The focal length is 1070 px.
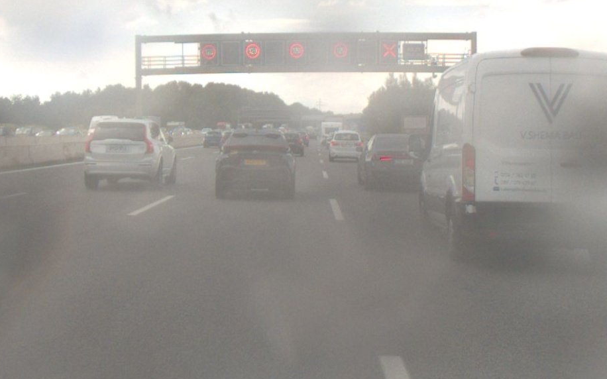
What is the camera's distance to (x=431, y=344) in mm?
7990

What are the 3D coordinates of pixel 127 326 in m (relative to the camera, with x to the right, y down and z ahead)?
(-1.38, 1.02, 8.44)

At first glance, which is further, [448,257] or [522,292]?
[448,257]

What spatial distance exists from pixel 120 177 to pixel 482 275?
48.5ft

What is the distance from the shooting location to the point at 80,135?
25350mm

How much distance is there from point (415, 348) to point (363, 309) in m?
1.72

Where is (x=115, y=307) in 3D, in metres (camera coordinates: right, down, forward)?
(-1.65, 0.99, 9.47)

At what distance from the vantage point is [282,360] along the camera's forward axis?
7326 mm

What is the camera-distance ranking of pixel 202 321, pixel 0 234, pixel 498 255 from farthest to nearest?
1. pixel 0 234
2. pixel 498 255
3. pixel 202 321

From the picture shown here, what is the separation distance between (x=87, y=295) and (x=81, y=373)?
3107mm

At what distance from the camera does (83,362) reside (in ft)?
23.6

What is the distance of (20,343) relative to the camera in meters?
7.74

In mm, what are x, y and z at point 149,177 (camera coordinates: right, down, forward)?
(-3715, -286, 25718)

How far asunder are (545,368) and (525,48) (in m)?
5.13

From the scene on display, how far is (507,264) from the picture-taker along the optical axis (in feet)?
37.8

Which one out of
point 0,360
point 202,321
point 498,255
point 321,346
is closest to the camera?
point 0,360

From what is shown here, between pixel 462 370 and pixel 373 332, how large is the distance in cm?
134

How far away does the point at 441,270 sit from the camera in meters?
12.2

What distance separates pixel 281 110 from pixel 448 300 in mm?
13067

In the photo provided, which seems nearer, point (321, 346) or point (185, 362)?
point (185, 362)

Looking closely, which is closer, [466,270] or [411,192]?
[466,270]

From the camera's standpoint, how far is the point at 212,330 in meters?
8.31

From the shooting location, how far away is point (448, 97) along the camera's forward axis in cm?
1444
